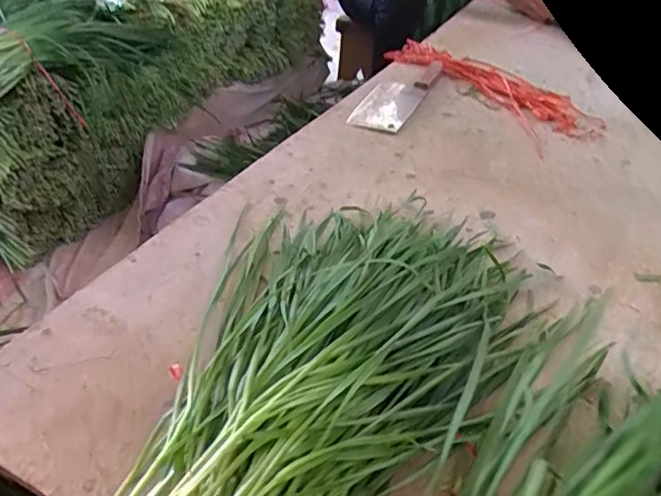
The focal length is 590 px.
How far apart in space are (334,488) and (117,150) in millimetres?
1094

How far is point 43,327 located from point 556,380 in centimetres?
46.6

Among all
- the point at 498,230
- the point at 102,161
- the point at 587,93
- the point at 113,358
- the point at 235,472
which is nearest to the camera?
the point at 235,472

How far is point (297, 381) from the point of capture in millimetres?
412

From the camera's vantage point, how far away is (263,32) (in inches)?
58.31

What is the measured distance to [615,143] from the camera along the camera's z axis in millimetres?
893

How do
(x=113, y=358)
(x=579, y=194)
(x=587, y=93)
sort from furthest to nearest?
(x=587, y=93)
(x=579, y=194)
(x=113, y=358)

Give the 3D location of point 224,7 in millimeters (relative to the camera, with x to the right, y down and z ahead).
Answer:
(-240, -545, 1340)

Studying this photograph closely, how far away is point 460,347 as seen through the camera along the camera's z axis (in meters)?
0.514

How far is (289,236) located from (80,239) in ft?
2.696

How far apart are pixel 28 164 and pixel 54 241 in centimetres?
21.5

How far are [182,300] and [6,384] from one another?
165 millimetres

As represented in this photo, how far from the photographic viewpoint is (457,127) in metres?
0.921

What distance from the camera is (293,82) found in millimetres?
1634

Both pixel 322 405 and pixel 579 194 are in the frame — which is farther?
pixel 579 194

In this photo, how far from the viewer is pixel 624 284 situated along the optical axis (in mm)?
637

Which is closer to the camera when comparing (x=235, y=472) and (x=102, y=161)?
(x=235, y=472)

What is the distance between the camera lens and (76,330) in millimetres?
550

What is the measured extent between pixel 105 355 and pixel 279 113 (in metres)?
1.214

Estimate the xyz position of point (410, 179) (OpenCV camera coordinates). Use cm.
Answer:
(10.7, -9.2, 79.2)

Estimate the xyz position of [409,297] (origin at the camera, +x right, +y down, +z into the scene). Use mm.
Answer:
(72, 45, 537)

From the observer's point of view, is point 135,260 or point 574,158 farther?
point 574,158

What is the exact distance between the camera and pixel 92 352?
0.534m
